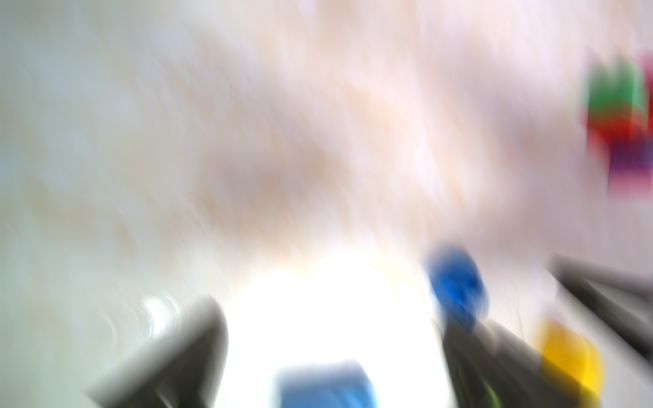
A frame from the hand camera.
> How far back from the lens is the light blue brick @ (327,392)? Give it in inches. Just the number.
6.0
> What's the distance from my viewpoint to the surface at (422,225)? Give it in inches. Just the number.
7.3
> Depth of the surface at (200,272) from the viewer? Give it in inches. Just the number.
5.3
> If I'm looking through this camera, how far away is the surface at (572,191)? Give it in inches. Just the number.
9.7
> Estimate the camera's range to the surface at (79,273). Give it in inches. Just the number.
4.7
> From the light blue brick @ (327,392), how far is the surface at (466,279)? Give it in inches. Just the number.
4.9
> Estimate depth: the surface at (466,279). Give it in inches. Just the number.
6.9
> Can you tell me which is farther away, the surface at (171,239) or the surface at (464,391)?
surface at (171,239)
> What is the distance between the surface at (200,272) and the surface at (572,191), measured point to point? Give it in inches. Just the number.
14.2
